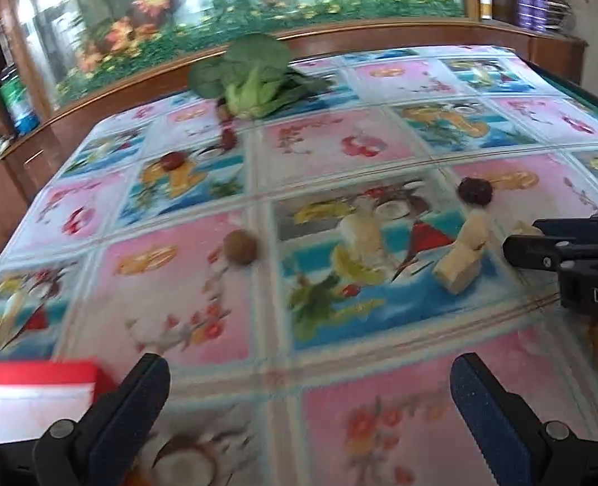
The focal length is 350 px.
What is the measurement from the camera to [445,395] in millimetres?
130

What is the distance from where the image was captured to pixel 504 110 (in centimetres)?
33.4

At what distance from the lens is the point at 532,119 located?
0.310m

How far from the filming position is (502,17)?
110.2cm

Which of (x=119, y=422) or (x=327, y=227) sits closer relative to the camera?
(x=119, y=422)

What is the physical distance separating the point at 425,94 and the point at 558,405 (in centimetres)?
37.8

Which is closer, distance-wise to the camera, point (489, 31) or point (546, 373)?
point (546, 373)

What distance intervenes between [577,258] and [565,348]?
4.9 centimetres

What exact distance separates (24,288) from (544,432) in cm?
34.5

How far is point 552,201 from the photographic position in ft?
0.681

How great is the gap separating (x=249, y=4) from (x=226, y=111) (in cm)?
95.2

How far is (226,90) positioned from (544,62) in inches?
55.04

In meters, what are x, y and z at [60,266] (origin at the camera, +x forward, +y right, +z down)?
(0.247, -0.207, 0.017)

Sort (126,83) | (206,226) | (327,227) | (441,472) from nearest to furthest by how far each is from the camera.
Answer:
(441,472)
(327,227)
(206,226)
(126,83)

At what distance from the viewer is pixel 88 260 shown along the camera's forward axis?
0.246 metres

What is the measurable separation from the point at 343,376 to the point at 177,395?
82 millimetres

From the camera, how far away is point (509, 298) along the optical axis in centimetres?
15.9

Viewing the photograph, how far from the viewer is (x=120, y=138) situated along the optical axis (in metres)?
0.446

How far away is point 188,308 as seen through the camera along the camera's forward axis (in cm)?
19.2

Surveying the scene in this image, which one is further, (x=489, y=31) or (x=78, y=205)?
(x=489, y=31)

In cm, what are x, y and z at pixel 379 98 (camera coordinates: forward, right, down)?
(38.6, 9.6, -17.7)

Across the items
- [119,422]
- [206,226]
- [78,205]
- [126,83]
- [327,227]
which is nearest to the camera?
[119,422]

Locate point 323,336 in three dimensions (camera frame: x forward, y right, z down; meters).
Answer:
(0.165, 0.012, 0.046)
